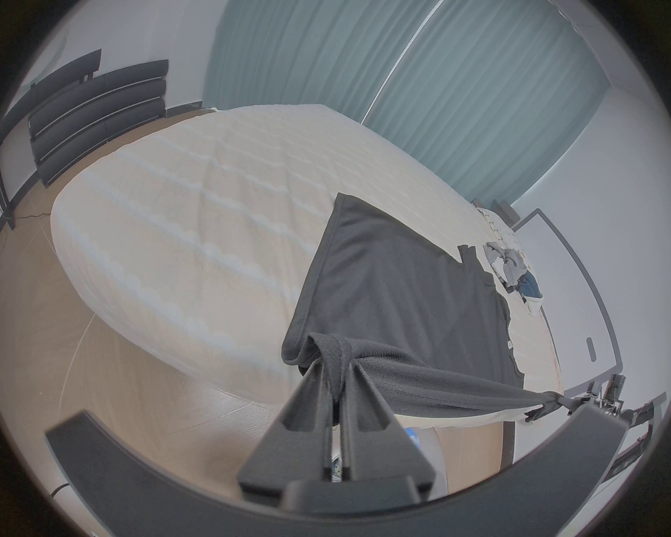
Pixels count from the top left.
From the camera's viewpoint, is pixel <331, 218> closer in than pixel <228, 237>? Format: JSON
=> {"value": false}
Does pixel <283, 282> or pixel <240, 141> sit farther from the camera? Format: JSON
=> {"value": "pixel <240, 141>"}
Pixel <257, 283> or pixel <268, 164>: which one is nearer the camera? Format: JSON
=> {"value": "pixel <257, 283>"}
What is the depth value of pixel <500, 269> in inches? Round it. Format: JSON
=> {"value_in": 22}
